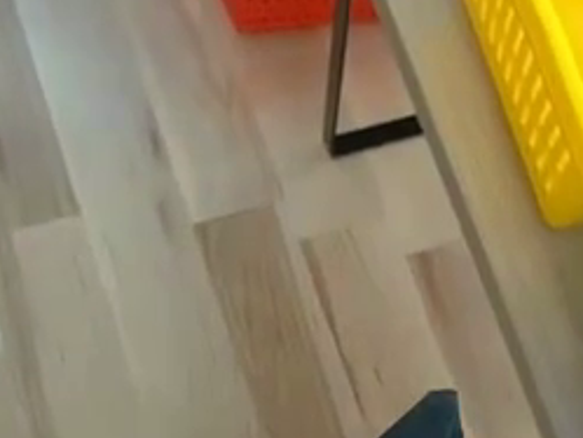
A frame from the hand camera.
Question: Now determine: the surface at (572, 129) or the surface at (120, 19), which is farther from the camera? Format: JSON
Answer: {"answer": "surface at (120, 19)"}

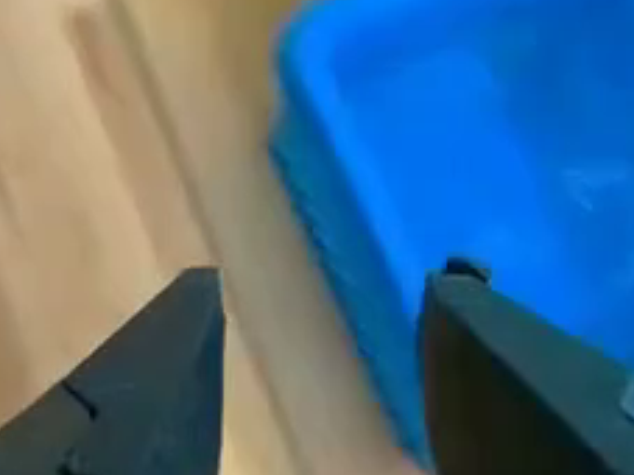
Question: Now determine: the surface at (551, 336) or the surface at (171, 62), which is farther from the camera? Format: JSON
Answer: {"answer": "surface at (171, 62)"}

